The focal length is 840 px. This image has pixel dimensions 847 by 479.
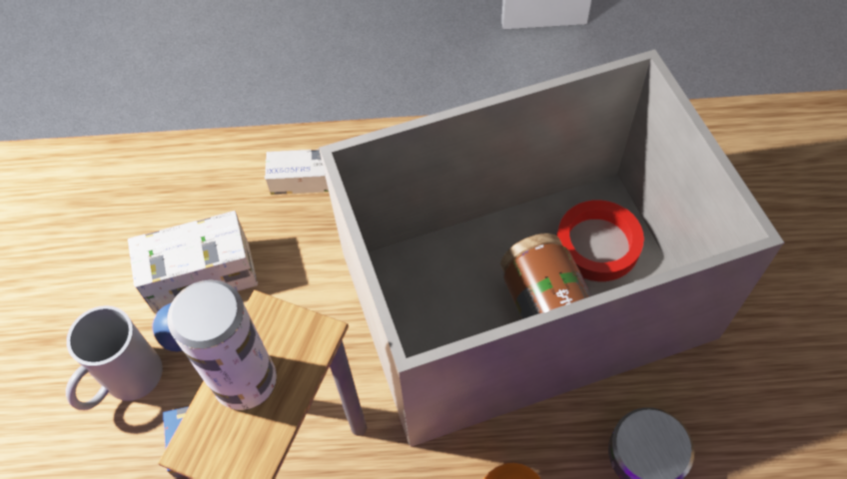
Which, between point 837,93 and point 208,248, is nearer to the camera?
point 208,248

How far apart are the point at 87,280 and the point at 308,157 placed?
0.313 metres

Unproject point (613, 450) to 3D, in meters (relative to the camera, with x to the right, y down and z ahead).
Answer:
(0.199, 0.221, 0.876)

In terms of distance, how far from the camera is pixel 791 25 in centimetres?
234.3

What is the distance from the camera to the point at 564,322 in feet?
2.502

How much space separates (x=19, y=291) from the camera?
3.380ft

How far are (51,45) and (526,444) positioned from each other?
204.4 cm

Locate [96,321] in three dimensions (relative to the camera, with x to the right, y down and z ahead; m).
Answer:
(-0.357, 0.090, 0.912)

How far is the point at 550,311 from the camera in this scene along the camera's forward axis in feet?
2.468

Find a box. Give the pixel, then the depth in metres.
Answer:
[191, 258], 0.963 metres

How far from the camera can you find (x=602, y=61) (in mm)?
2297

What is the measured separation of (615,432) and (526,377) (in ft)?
0.393

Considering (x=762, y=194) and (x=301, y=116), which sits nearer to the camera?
(x=762, y=194)

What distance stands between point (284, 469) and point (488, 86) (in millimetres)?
1546

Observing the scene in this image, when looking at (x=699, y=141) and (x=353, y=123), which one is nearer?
(x=699, y=141)

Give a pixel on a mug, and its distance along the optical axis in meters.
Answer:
[118,371], 0.888 meters

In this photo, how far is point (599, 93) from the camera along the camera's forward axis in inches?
36.41

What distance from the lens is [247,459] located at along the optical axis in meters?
0.662

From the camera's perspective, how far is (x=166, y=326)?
94.0 centimetres
